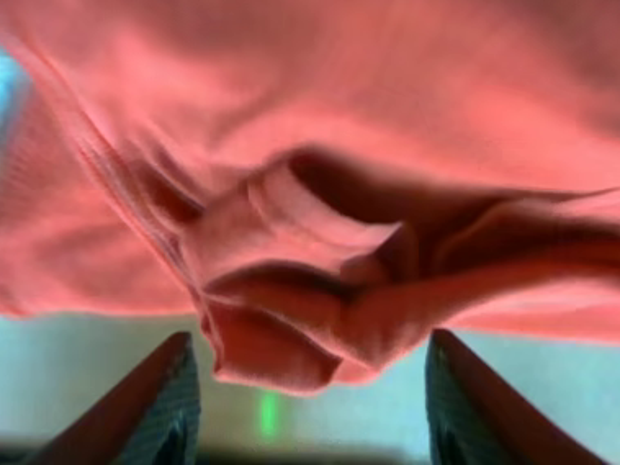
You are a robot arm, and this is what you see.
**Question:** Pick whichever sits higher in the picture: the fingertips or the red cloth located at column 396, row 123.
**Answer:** The red cloth located at column 396, row 123 is higher in the picture.

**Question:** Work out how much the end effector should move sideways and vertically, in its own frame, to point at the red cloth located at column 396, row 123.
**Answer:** Move the gripper 20 mm right and 26 mm up.

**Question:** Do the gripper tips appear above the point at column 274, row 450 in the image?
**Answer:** Yes.

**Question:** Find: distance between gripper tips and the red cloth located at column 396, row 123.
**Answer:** Around 60 mm, I'd say.

